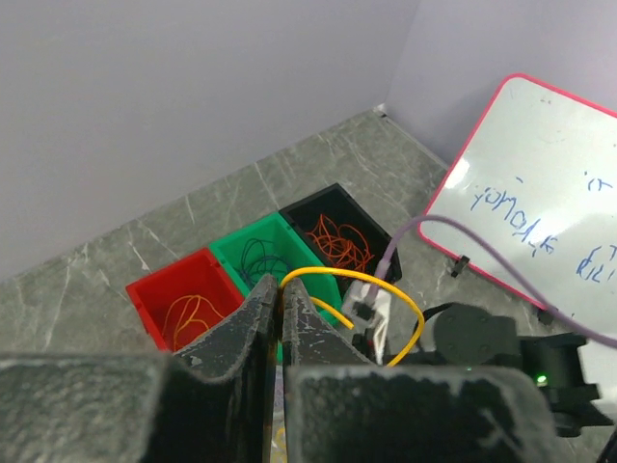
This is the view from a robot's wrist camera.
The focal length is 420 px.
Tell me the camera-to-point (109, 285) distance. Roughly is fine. ~61 centimetres
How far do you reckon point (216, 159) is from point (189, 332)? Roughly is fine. ~30 centimetres
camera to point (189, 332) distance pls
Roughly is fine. ~58 centimetres
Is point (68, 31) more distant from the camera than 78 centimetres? nope
